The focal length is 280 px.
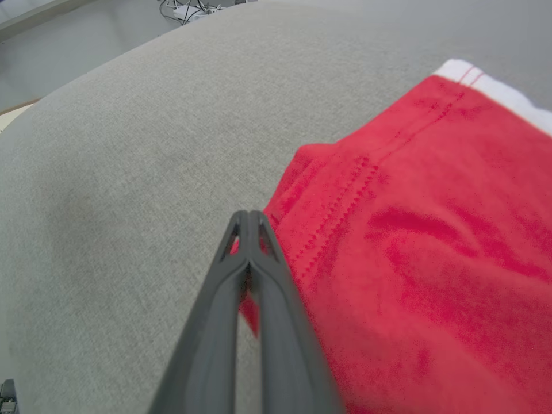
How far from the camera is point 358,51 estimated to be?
11.92 inches

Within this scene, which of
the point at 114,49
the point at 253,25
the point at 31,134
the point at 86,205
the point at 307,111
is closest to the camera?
the point at 86,205

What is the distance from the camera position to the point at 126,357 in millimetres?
136

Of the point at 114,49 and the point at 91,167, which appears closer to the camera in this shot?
the point at 91,167

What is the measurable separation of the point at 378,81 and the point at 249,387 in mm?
252

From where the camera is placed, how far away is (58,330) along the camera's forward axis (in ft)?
0.498

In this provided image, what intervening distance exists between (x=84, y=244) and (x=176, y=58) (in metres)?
0.259

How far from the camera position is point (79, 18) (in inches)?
75.50

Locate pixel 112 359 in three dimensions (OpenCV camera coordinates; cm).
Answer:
(-8.4, 7.9, 13.7)

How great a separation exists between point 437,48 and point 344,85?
137 mm

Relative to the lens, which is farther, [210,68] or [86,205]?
[210,68]

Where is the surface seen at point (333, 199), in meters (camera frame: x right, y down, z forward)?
(0.020, -0.003, 0.102)

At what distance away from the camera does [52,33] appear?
184.5 cm

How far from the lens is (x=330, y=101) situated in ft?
0.777

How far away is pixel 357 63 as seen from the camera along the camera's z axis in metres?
0.281

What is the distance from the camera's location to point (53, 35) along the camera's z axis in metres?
1.824

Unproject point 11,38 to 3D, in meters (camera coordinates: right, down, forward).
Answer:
(-2.007, -1.284, 1.878)

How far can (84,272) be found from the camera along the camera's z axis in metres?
0.169

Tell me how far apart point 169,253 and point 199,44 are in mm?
309

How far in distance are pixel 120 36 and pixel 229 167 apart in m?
2.108

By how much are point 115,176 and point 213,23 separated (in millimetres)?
333

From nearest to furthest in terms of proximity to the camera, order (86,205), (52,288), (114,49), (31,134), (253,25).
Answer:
(52,288), (86,205), (31,134), (253,25), (114,49)

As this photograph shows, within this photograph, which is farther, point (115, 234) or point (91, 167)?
point (91, 167)
